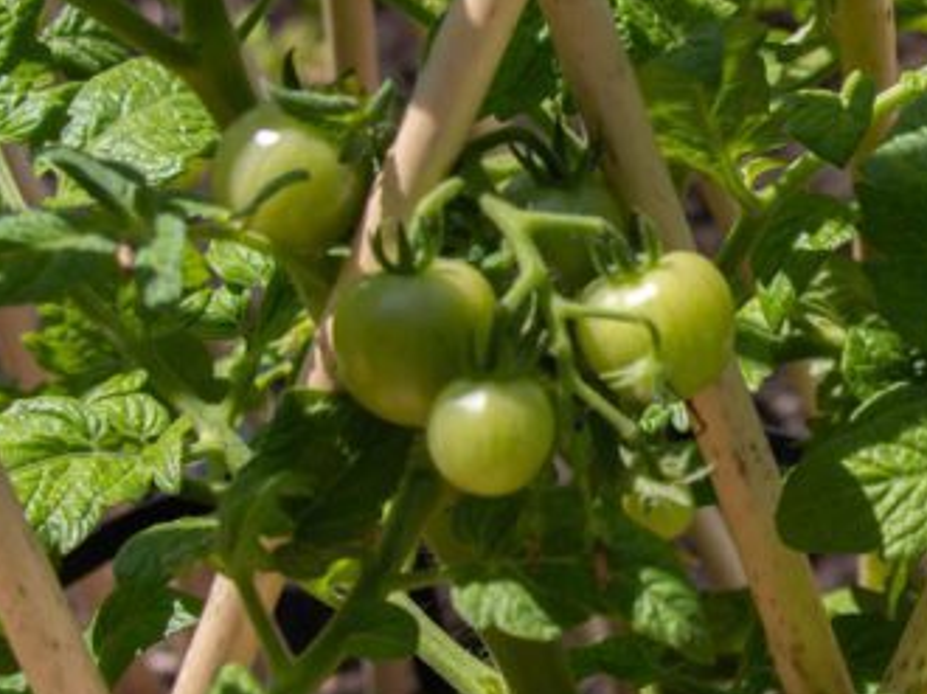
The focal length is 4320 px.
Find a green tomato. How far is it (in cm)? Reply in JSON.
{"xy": [411, 338], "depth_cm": 96.0}
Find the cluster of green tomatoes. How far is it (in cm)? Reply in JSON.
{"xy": [453, 307], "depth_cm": 96.5}
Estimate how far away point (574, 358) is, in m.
0.999
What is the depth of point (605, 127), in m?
1.037
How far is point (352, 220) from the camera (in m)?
1.005
